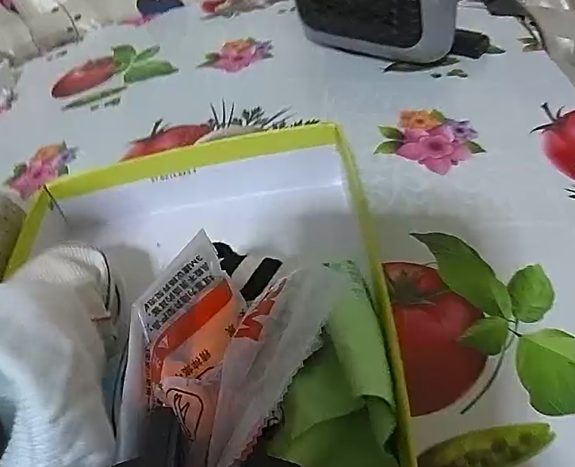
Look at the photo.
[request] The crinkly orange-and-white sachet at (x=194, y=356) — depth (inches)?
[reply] 4.7 inches
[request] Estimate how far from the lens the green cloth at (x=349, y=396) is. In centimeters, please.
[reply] 13.2 centimeters
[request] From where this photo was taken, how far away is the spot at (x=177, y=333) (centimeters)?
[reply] 12.2 centimeters
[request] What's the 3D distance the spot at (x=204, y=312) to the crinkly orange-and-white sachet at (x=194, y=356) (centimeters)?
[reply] 1.3 centimeters
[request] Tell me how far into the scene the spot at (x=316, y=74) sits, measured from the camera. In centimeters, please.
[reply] 32.0 centimeters
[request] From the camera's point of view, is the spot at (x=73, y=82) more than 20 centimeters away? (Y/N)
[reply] Y
